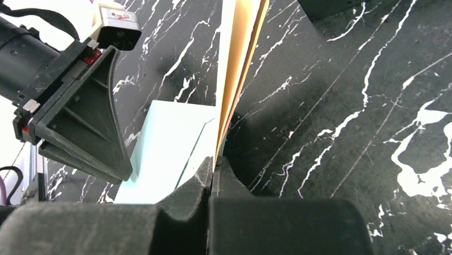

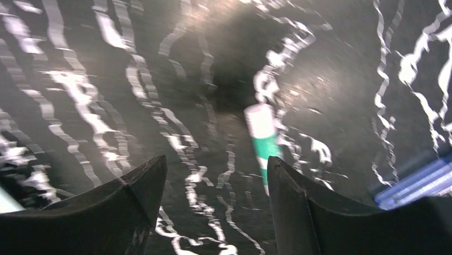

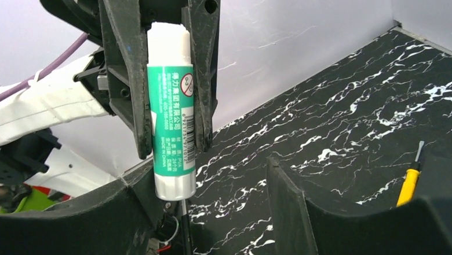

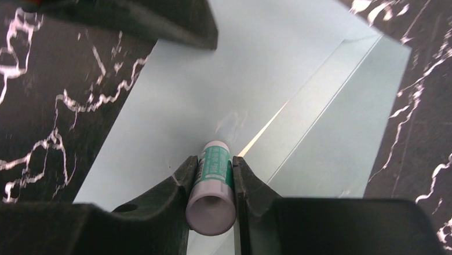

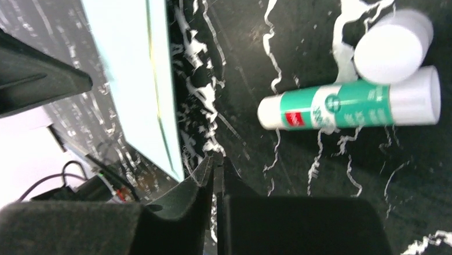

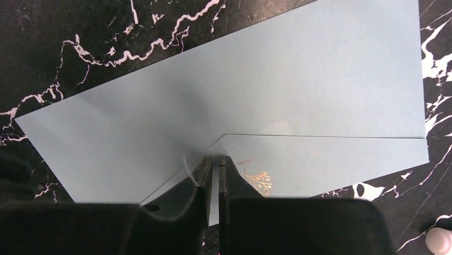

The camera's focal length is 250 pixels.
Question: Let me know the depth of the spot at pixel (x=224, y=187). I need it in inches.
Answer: Around 3.7 inches.

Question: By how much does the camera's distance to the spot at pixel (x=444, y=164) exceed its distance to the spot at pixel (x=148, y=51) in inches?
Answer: Around 0.9 inches.

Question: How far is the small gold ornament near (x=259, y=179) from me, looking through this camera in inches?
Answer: Around 6.2 inches.

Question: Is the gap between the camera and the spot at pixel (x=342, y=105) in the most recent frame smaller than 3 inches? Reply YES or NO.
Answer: NO.

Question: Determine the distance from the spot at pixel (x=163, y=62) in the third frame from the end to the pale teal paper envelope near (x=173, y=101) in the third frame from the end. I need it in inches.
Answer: Around 1.0 inches.

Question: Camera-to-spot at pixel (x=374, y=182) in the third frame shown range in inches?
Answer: Around 18.0 inches.

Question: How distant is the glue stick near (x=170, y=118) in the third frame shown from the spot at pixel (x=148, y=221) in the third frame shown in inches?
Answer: Around 1.7 inches.

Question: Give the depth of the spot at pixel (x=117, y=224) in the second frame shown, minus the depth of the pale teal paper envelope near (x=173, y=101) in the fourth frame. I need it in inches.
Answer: -3.2 inches.

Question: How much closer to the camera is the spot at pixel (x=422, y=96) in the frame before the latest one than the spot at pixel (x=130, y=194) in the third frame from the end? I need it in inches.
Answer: 4.0 inches.

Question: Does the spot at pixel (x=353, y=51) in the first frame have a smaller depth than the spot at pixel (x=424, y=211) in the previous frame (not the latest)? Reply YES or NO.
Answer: NO.

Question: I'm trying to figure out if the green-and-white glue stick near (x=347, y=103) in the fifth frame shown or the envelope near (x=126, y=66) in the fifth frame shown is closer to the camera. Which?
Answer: The green-and-white glue stick.

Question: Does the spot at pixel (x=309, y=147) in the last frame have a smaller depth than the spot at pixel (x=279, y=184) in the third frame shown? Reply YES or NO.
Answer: NO.

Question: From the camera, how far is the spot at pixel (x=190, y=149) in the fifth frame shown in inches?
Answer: Around 9.6 inches.

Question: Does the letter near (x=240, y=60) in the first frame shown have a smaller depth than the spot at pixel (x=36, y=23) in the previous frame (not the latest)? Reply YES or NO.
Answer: YES.

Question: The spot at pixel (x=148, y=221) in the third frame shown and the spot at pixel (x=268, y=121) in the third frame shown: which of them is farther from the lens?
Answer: The spot at pixel (x=268, y=121) in the third frame shown.

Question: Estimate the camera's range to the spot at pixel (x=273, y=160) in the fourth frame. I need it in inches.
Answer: Around 6.6 inches.

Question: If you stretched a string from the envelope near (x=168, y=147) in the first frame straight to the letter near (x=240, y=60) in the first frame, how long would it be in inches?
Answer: Around 5.5 inches.

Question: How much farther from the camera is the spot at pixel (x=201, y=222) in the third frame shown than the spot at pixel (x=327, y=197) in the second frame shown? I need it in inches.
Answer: 19.9 inches.

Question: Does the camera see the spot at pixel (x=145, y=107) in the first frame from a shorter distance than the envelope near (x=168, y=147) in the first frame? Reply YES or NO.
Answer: NO.

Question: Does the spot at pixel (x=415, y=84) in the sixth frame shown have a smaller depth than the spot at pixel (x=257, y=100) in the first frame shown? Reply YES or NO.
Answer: YES.

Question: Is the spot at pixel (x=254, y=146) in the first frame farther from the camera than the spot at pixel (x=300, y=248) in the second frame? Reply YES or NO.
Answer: YES.

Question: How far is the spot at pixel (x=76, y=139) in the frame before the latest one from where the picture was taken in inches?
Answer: Around 22.5 inches.

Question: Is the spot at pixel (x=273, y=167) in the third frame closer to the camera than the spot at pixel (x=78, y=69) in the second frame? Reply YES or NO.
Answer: YES.

